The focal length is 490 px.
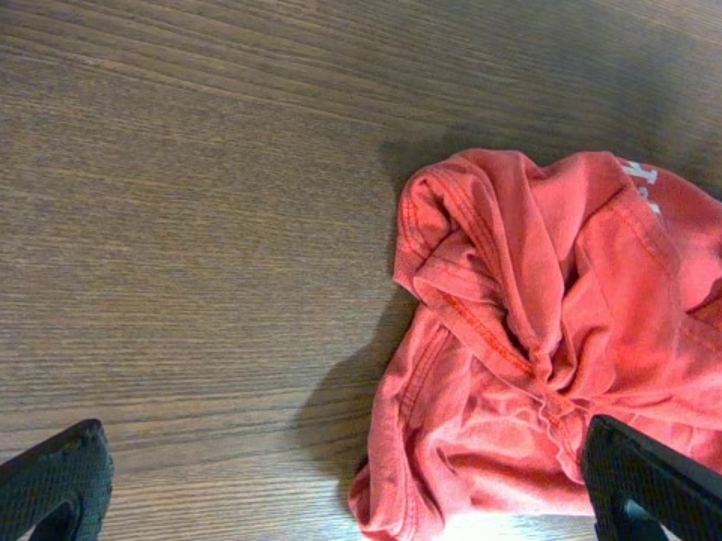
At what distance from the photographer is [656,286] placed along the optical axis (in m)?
0.286

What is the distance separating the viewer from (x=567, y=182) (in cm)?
26.9

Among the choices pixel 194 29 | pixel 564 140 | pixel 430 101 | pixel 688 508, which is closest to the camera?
pixel 688 508

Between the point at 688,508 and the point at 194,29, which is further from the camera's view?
the point at 194,29

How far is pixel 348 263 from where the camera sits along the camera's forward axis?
9.69 inches

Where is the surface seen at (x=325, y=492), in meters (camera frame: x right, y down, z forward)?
(-0.018, 0.109, 0.239)

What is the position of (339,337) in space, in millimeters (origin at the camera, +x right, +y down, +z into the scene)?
(-11, 33, 243)

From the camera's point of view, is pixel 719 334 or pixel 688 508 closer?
pixel 688 508

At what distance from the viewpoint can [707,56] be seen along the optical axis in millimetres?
357

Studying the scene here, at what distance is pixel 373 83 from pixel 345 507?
0.216 metres

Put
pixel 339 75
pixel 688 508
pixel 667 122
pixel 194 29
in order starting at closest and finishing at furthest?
1. pixel 688 508
2. pixel 194 29
3. pixel 339 75
4. pixel 667 122

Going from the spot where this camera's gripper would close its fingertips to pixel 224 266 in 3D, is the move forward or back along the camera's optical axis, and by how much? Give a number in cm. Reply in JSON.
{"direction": "forward", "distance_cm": 12.8}

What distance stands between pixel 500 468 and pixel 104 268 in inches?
8.58

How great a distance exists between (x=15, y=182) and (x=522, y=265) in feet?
0.743

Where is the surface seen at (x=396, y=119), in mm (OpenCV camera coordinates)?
(18, -80, 258)

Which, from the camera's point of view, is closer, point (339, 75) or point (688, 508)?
point (688, 508)

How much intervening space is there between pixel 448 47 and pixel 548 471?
0.242 m

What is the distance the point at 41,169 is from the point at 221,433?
136 millimetres

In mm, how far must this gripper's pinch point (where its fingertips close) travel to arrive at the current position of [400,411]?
144

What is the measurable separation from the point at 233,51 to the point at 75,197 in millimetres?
97

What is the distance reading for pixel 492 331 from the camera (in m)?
0.242

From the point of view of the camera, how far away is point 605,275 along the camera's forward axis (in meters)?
0.281

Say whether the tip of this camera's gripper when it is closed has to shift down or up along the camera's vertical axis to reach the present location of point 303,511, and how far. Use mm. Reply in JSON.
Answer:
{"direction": "down", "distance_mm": 83}

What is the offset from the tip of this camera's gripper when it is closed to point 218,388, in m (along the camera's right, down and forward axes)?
(-0.062, 0.020, 0.125)

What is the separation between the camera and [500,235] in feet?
0.797

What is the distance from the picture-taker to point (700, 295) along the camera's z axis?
12.49 inches

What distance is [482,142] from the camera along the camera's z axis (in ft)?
0.915
